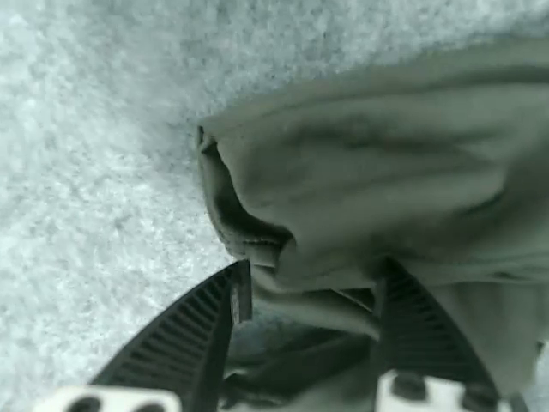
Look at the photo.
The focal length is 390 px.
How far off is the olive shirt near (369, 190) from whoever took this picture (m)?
about 0.123 meters
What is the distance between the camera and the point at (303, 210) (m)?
about 0.126 meters
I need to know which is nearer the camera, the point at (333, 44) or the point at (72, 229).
the point at (333, 44)
